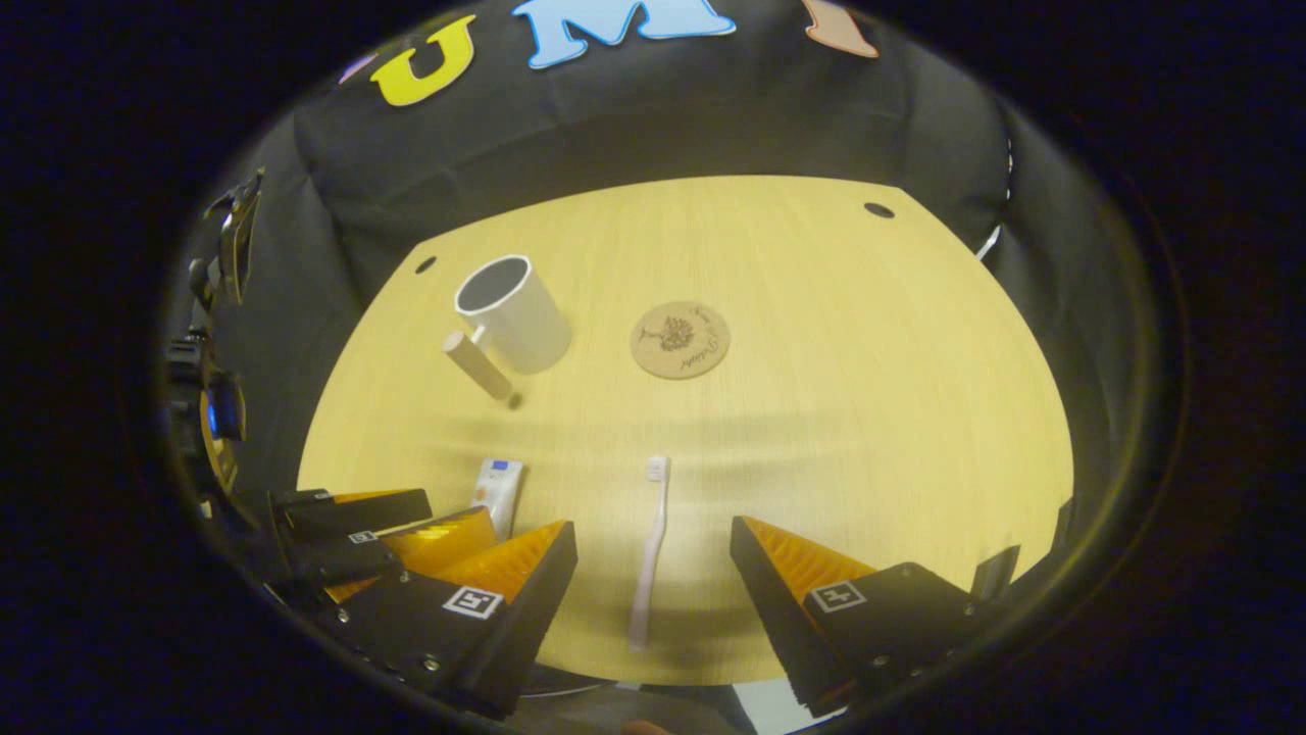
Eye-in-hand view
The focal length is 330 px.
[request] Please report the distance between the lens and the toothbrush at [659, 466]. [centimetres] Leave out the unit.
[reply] 22.4
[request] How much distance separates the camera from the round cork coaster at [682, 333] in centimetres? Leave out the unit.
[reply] 28.6
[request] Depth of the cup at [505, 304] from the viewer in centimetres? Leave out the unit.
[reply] 21.9
